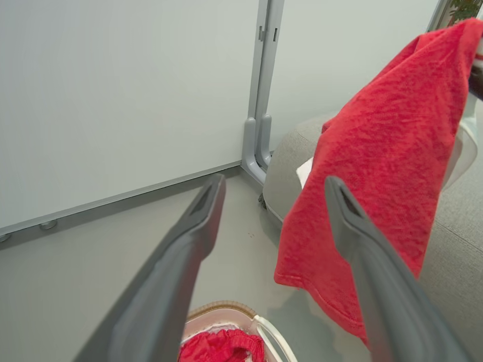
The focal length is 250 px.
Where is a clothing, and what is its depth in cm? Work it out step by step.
Pixel: (386, 143)
Edges: (316, 148), (441, 187)
Apparent size = sqrt((441 - 316)^2 + (187 - 148)^2) = 131 px
Actual size ≈ 9.8 cm
Depth = focal length * actual size / apparent size = 250 * 9.8 / 131 = 18.7 cm
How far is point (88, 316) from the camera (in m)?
0.478
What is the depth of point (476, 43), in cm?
15.4
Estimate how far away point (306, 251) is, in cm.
25.5
